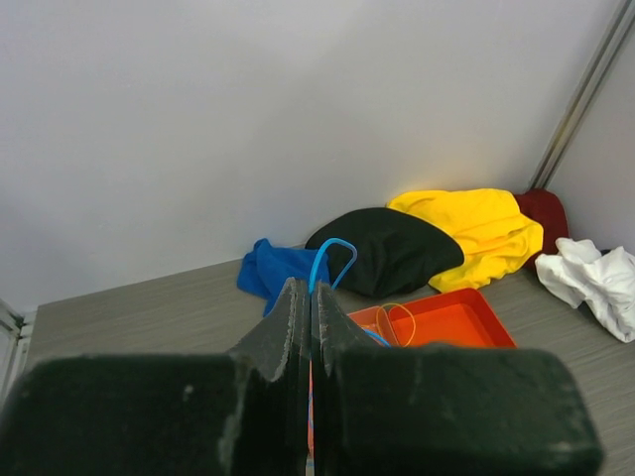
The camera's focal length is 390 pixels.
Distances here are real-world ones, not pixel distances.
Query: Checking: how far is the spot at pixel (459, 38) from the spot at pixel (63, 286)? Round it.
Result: Around 86cm
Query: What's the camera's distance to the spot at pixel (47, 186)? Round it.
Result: Around 61cm
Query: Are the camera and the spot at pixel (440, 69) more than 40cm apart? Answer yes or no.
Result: Yes
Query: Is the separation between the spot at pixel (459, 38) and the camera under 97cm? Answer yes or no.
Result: Yes
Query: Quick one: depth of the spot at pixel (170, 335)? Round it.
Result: Around 73cm
